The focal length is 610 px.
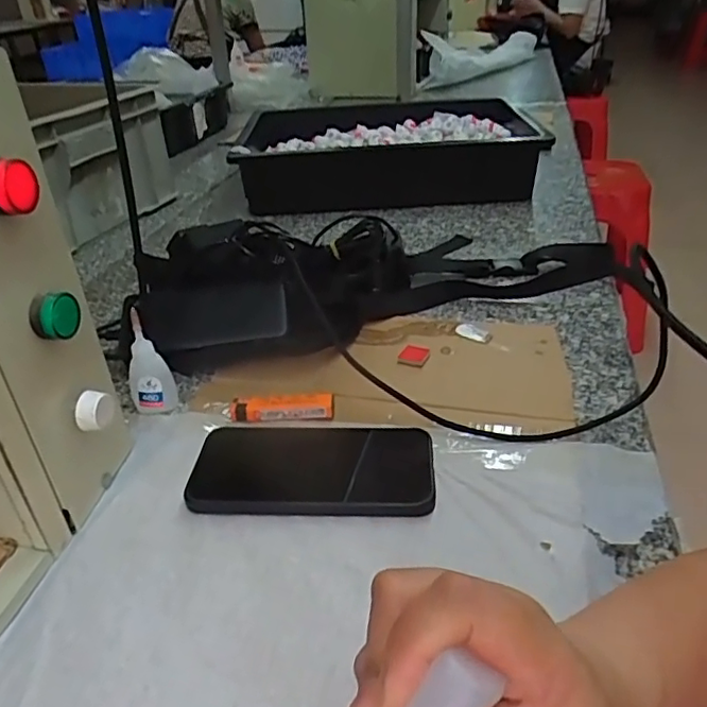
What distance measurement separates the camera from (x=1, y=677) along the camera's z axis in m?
0.318

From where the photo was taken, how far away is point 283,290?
1.868 feet

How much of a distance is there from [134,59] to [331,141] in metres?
0.768

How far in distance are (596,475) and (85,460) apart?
34.6cm

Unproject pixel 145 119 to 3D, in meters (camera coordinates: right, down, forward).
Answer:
(-0.303, -0.342, 0.895)

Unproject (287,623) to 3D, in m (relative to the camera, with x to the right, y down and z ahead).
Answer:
(-0.036, 0.146, 0.330)

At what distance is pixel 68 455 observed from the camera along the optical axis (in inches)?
15.47

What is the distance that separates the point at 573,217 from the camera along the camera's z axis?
2.759ft

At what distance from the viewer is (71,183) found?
0.773 meters

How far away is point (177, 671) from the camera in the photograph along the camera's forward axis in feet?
1.030

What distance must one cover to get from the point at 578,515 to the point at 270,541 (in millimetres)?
192

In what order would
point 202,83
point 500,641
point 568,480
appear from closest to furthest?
point 500,641, point 568,480, point 202,83

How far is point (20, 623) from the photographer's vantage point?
13.76 inches

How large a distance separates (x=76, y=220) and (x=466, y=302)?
1.728ft

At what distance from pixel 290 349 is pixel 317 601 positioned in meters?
0.256

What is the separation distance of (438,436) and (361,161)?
1.692ft

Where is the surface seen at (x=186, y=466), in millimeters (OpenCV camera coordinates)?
(-118, 80, 432)

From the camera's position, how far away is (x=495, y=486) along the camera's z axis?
407mm

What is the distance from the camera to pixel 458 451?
0.443 m

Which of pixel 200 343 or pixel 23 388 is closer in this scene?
pixel 23 388

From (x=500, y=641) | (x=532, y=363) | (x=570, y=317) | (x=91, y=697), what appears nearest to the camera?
(x=500, y=641)

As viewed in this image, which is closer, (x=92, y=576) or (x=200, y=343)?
(x=92, y=576)
